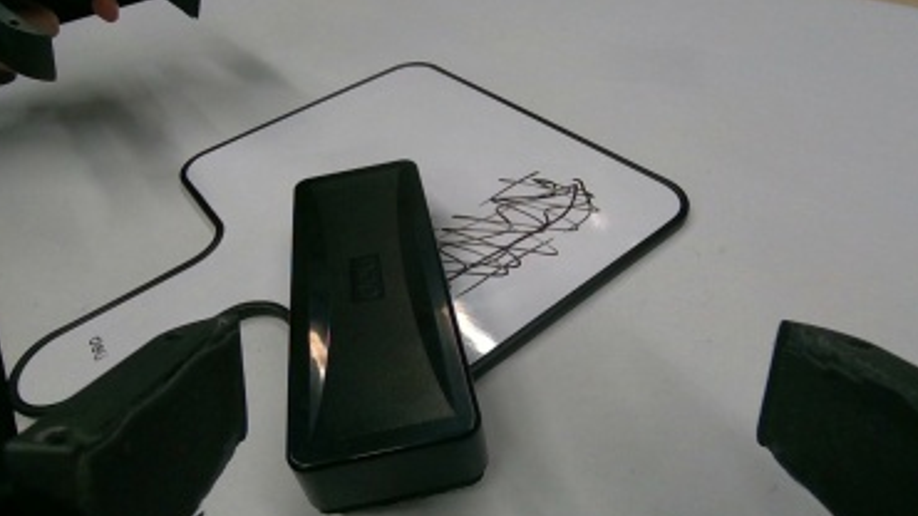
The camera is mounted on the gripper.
So that the arms' paths don't cross, which object should the right-hand arm in the image handle, the black scribble or the black eraser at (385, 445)? Answer: the black scribble
Suppose the black eraser gets towed away from the black scribble. Which side of the black eraser is at the front, left or right? Answer: left
If a fog effect that thickens with distance were added to this image, which of the black scribble or the black eraser would look more washed out? Answer: the black scribble
With a gradient filter shading the upper part of the frame, which of the black eraser or the black scribble receives heavier shading? Answer: the black scribble
